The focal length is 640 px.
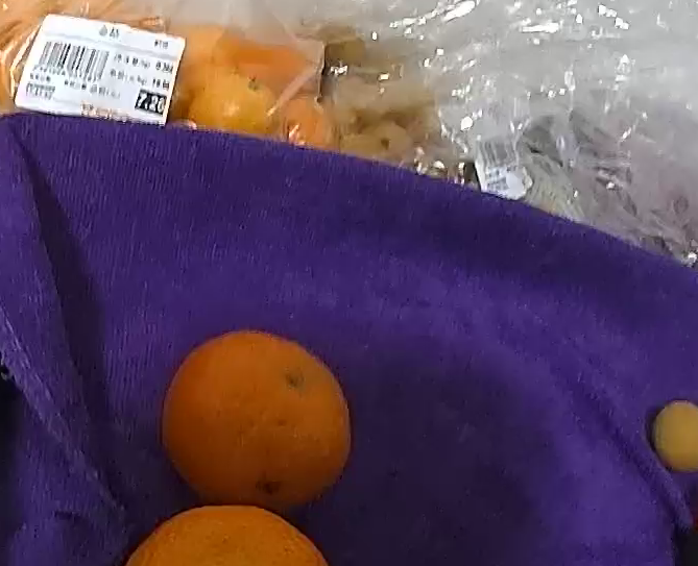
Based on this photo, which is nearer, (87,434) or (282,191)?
(87,434)

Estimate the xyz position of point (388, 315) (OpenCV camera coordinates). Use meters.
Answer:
(0.013, 0.010, 0.207)

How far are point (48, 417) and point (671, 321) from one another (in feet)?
0.861

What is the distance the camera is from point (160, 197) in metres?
0.173

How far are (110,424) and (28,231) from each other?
49 millimetres

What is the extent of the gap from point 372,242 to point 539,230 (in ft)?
0.225

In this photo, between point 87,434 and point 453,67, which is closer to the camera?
point 87,434

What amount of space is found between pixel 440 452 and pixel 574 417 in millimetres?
66

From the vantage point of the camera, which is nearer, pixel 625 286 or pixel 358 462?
pixel 358 462

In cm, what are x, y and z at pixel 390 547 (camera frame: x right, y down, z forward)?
(1.2, 6.5, 15.1)

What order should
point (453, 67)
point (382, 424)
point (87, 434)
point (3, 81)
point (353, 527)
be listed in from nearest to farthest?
1. point (87, 434)
2. point (353, 527)
3. point (382, 424)
4. point (3, 81)
5. point (453, 67)

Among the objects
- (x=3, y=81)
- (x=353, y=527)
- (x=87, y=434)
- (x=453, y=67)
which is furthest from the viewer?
(x=453, y=67)

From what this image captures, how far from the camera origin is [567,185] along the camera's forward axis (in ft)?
0.871

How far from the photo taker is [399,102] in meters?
0.245

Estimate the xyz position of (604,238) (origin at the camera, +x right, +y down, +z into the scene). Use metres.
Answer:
(0.105, -0.023, 0.251)

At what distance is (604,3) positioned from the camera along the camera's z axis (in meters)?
0.235

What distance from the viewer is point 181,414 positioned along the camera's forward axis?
126 mm

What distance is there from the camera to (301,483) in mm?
128

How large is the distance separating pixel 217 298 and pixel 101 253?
0.115 ft

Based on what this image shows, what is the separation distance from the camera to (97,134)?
0.535 feet

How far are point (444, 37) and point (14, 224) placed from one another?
0.185m

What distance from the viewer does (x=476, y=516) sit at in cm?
16.9

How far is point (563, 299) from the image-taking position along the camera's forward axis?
0.250 meters
